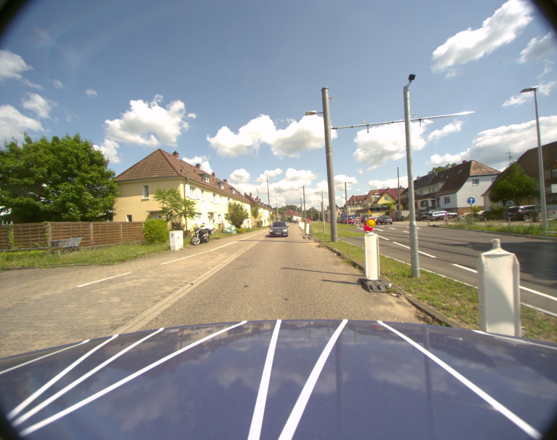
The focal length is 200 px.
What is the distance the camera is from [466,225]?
18.4 metres

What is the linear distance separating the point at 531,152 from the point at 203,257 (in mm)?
44085

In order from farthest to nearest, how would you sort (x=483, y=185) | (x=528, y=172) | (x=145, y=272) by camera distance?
(x=483, y=185)
(x=528, y=172)
(x=145, y=272)

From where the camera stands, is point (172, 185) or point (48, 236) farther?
point (172, 185)

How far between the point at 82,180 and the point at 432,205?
5570 centimetres

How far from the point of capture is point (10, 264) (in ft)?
29.7

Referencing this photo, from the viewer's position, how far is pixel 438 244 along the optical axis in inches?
413

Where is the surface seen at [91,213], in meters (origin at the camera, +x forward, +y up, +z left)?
(17.59, 0.74, 16.93)

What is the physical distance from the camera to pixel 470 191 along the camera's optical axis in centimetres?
3489

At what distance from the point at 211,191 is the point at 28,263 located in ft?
62.7

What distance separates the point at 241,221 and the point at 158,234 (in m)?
15.2

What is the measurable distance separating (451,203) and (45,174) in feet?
180

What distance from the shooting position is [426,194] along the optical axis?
1740 inches

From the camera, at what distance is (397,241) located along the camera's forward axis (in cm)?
1247

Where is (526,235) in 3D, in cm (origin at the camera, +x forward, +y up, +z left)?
(1146, -79, -1447)

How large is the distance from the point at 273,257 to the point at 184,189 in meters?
15.5

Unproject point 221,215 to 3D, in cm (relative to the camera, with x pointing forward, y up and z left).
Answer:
(2937, 103, 866)

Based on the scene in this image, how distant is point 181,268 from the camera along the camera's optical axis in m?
7.24

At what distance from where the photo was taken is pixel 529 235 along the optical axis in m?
11.4

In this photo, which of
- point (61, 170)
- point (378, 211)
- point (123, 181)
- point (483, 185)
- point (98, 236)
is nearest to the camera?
point (98, 236)

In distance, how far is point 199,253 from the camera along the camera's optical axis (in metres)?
10.6

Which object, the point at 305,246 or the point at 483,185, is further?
the point at 483,185

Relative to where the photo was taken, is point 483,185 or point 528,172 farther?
point 483,185
